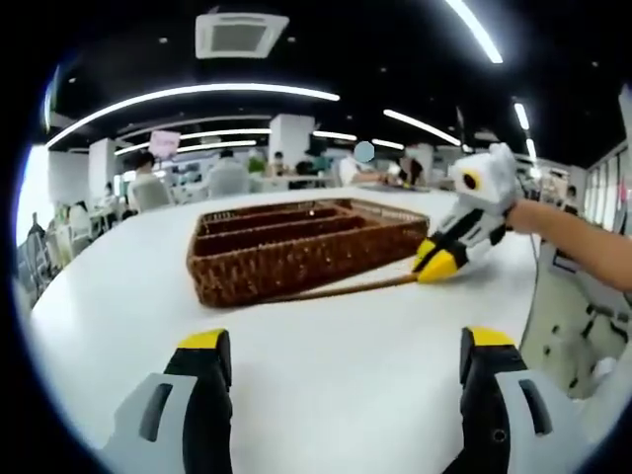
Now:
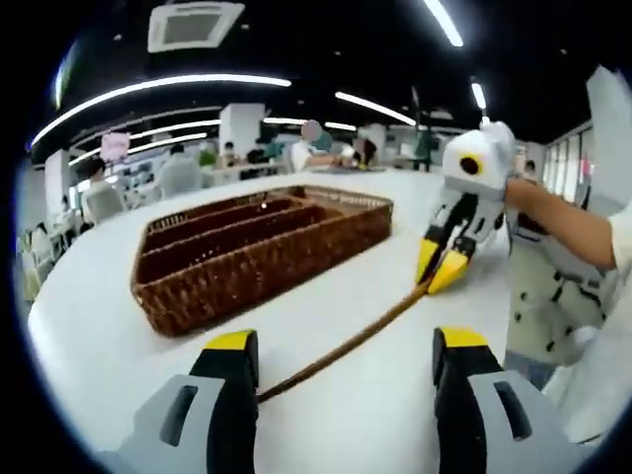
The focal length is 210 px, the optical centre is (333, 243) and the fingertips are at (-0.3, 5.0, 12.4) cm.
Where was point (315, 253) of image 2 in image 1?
[354, 256]
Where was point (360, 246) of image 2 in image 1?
[396, 255]
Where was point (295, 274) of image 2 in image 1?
[335, 271]
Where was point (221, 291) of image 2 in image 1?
[267, 276]
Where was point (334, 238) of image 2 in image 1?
[372, 244]
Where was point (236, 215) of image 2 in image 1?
[285, 217]
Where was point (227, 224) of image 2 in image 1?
[277, 223]
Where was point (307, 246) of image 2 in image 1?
[348, 249]
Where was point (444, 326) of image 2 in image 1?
[472, 326]
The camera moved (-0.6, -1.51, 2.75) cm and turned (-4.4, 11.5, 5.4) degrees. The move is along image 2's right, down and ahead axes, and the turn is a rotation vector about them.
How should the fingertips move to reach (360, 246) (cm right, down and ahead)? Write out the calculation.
Match in image 1: (396, 255)
Lens distortion: small
Without the rotation = (396, 255) rotated by (4.4, -11.5, -5.4) degrees = (352, 235)
Disparity in y = 235 - 246 = -11 px
Pixels from centre = 235 - 243 = -8 px
Depth = (focal length × move down - pixels from centre × move ahead) / disparity = (210 × (-1.51) - (-8) × 2.75) / (-11) = (-317.1 - (-22)) / (-11) = -295.1 / (-11) = 26.8 cm
Right of the camera = (x - centre x) × depth / focal length = (360 - 333) × 26.8 / 210 = 3.4 cm
Down from the camera = (y - centre y) × depth / focal length = (246 - 243) × 26.8 / 210 = 0.4 cm
From the fingertips = (right, down, depth) - fingertips = (3.4, 0.4, 26.8) - (-0.3, 5.0, 12.4) = (3.7, -4.6, 14.4) cm
Is that point where the fingertips would close? no
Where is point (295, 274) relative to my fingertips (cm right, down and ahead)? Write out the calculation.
Match in image 1: (335, 271)
Lens distortion: small
Without the rotation = (335, 271) rotated by (4.4, -11.5, -5.4) degrees = (294, 257)
Disparity in y = 257 - 274 = -17 px
Pixels from centre = 257 - 243 = 14 px
Depth = (focal length × move down - pixels from centre × move ahead) / disparity = (210 × (-1.51) - 14 × 2.75) / (-17) = (-317.1 - 38.5) / (-17) = -355.6 / (-17) = 20.9 cm
Right of the camera = (x - centre x) × depth / focal length = (295 - 333) × 20.9 / 210 = -3.8 cm
Down from the camera = (y - centre y) × depth / focal length = (274 - 243) × 20.9 / 210 = 3.1 cm
From the fingertips = (right, down, depth) - fingertips = (-3.8, 3.1, 20.9) - (-0.3, 5.0, 12.4) = (-3.5, -1.9, 8.5) cm
Is that point where the fingertips would close? no
